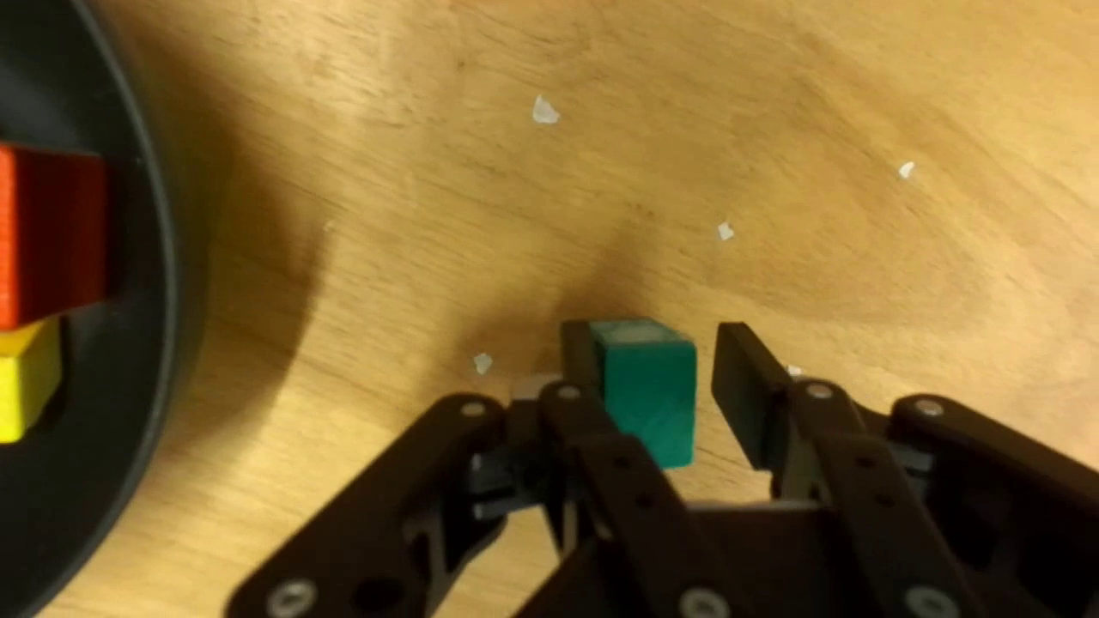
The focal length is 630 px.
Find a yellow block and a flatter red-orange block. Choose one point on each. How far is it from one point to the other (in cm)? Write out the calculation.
Yellow block: pixel (28, 344), depth ≈ 14.8 cm
Flatter red-orange block: pixel (51, 181), depth ≈ 13.4 cm
Offset in the image plane ≈ 3.9 cm
Depth offset = 14.8 − 13.4 = 1.4 cm
Distance = √(offset in the image plane² + depth offset²) = √(3.9² + 1.4²) = 4.1 cm
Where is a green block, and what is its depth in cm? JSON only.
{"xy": [646, 354], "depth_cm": 14.9}
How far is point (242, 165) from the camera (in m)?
0.164
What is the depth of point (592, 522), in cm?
8.9
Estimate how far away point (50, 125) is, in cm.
15.4
